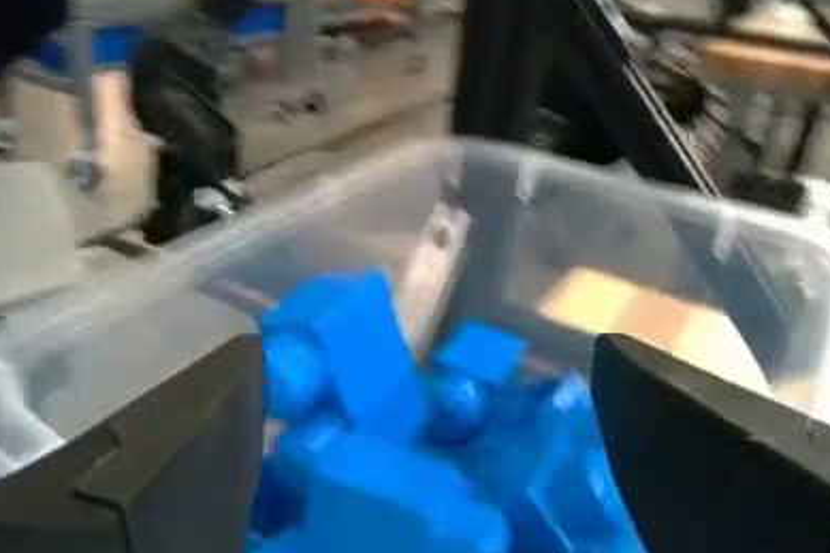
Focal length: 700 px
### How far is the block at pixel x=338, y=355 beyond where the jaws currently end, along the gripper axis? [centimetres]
about 11.1 centimetres

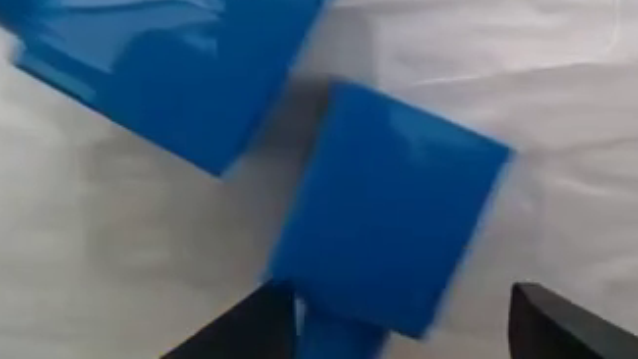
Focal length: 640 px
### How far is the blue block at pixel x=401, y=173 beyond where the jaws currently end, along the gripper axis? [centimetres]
about 0.6 centimetres

